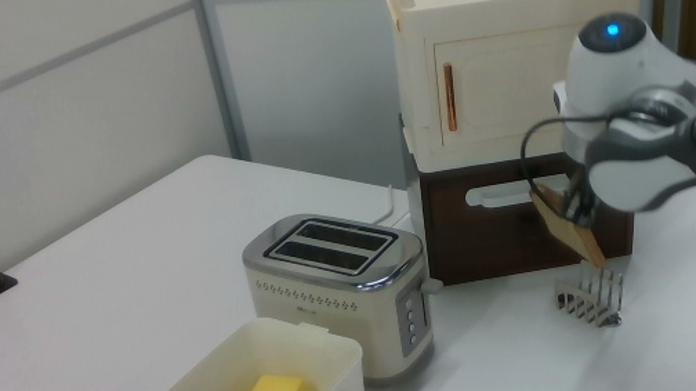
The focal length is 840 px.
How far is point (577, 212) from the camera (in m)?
1.092
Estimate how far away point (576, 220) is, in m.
1.087
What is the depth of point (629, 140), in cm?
84.5
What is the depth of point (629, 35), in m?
0.876
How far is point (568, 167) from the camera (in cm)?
106.3
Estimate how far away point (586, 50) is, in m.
0.884
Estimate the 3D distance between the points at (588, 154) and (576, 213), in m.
0.206
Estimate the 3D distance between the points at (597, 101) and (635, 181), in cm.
12.3
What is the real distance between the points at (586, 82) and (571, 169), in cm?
16.9
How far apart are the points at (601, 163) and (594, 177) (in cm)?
2.1
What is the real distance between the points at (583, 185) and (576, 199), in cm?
3.0
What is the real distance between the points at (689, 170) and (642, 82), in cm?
13.7
